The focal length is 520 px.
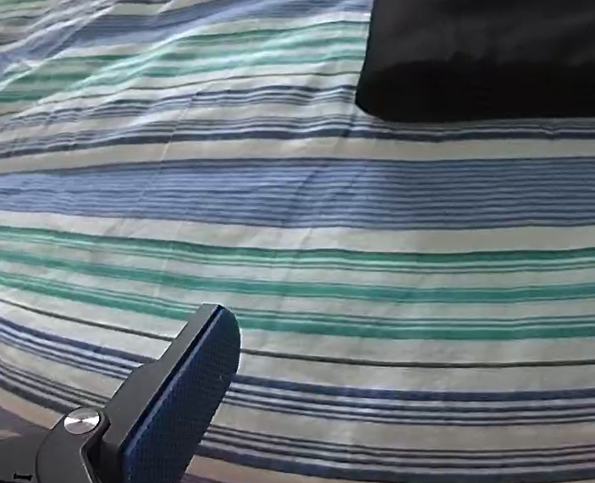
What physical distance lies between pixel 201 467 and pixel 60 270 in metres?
0.194

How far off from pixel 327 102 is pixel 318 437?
24.5 cm

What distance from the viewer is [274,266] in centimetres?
33.5

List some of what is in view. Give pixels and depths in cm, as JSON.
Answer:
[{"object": "black pants", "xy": [574, 19], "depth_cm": 32.3}, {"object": "striped bed", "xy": [447, 248], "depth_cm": 30.8}]

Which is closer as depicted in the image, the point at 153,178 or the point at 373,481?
the point at 373,481

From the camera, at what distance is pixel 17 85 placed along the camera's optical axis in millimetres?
558

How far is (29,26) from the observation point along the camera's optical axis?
0.642 meters

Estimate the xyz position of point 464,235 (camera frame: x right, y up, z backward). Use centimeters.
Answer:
(10.1, 0.3, -30.8)

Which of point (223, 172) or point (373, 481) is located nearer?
point (373, 481)

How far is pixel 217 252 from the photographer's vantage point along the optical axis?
353 millimetres

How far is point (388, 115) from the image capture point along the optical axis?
36.3 centimetres

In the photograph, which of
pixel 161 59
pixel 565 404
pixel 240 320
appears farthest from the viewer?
pixel 161 59

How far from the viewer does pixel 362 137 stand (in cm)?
36.7

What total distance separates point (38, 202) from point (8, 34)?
38.4cm

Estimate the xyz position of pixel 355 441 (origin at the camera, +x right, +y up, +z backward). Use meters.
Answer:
(0.025, -0.107, -0.265)

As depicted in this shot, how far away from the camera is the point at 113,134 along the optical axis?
17.90 inches

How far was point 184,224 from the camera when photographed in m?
0.375

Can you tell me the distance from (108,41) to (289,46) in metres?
0.247
